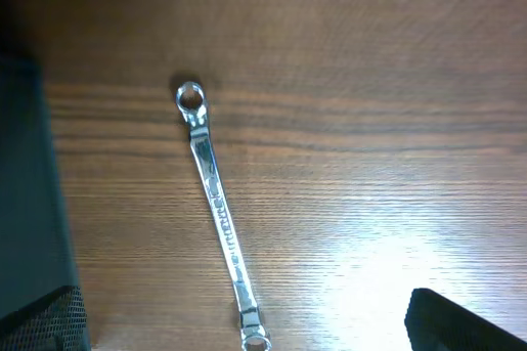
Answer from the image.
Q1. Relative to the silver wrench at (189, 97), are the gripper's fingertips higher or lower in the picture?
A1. lower

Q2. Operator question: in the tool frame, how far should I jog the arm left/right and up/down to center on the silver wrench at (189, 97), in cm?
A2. 2.9 cm left and 4.0 cm up

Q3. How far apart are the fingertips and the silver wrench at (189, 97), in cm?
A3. 11.4 cm

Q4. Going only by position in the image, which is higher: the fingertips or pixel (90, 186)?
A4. pixel (90, 186)

